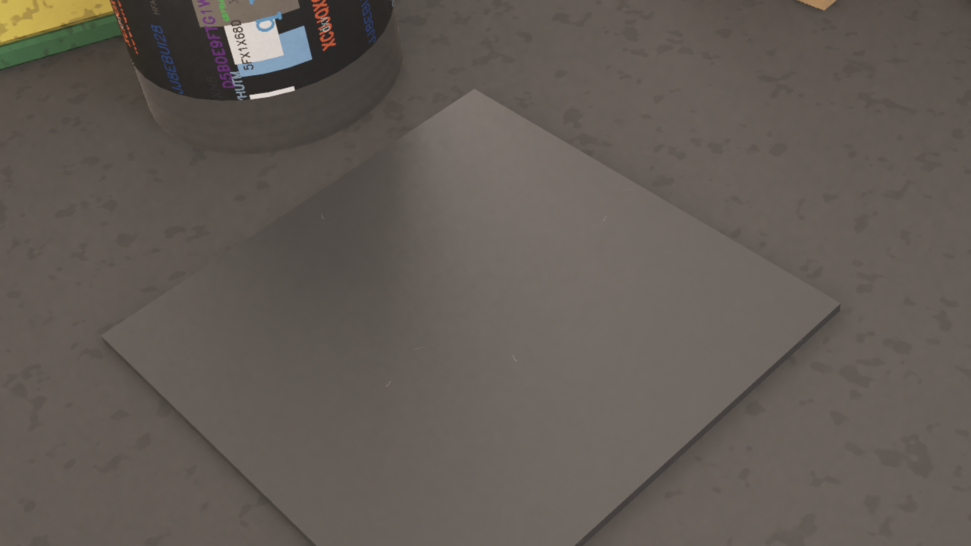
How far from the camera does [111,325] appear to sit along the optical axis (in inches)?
9.83

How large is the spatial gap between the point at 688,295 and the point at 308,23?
0.10 metres

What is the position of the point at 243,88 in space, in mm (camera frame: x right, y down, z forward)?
(-50, -39, 269)

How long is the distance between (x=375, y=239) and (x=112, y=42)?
0.11 meters

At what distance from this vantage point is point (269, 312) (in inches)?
9.65

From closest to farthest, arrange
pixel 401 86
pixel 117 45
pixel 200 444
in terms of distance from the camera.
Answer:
pixel 200 444
pixel 401 86
pixel 117 45

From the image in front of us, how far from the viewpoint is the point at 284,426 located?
225mm

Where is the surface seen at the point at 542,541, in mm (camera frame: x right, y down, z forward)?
(9, 43, 204)

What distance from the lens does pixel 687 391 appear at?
8.74 inches

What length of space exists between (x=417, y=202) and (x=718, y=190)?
0.06 m

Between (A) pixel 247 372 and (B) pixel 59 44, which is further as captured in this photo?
(B) pixel 59 44

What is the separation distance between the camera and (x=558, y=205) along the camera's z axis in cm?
25.8

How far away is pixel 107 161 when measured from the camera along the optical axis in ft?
0.94

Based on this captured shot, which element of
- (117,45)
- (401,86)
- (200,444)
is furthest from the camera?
(117,45)

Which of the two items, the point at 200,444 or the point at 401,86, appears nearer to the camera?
the point at 200,444

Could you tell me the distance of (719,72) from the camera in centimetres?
28.6

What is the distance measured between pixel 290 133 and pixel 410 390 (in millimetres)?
77

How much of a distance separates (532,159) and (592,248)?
29mm

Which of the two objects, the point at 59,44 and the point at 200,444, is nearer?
the point at 200,444

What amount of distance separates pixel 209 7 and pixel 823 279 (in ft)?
0.43

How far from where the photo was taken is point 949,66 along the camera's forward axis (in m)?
0.28

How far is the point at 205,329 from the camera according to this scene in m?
0.24

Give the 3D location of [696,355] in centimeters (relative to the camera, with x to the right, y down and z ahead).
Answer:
(3.7, 1.5, 22.7)
